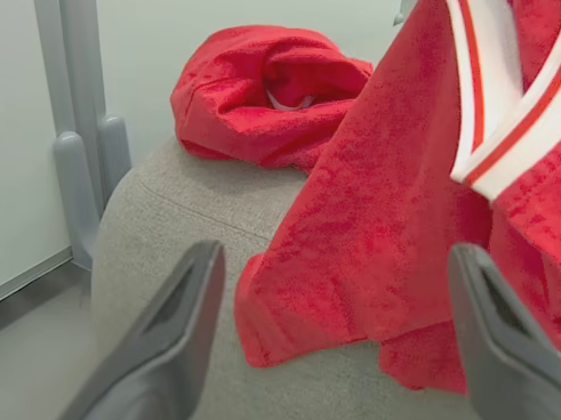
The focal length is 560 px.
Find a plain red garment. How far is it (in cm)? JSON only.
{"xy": [270, 85], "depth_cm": 39.6}
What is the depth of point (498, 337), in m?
0.09
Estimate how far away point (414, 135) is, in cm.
25.7
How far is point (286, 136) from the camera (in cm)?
38.4
